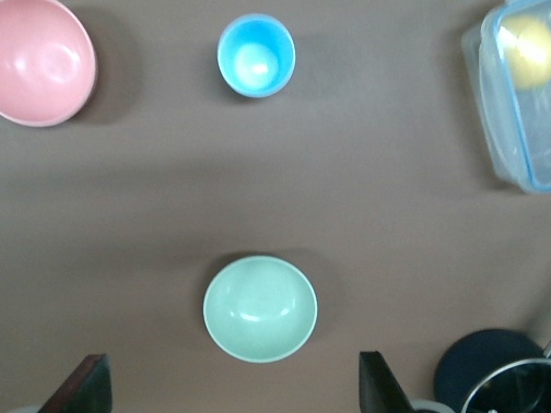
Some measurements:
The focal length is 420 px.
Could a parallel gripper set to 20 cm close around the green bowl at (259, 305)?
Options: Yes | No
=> Yes
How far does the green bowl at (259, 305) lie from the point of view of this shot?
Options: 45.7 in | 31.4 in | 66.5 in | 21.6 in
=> 21.6 in
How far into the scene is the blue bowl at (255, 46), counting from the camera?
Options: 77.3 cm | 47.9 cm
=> 47.9 cm
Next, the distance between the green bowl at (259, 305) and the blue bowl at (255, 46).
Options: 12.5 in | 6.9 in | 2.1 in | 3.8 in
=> 12.5 in
